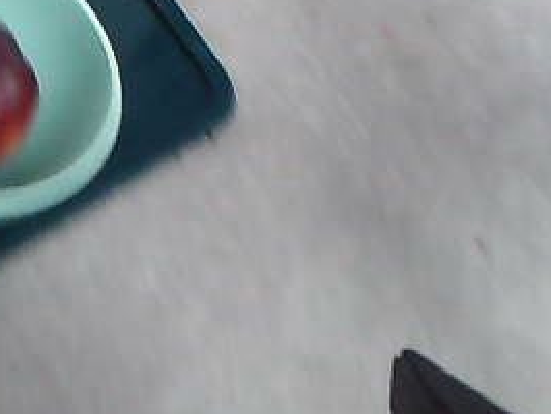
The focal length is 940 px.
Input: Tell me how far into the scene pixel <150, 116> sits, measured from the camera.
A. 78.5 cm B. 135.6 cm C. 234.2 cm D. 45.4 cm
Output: D. 45.4 cm
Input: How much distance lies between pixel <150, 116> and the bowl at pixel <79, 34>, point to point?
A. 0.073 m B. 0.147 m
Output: A. 0.073 m
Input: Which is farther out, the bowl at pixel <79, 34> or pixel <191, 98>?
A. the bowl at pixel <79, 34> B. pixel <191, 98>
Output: B. pixel <191, 98>
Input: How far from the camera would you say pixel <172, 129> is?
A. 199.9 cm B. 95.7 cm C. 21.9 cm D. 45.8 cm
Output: D. 45.8 cm
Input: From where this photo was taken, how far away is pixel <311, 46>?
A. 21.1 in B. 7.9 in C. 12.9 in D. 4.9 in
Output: A. 21.1 in
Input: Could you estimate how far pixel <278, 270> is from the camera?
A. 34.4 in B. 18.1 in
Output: B. 18.1 in
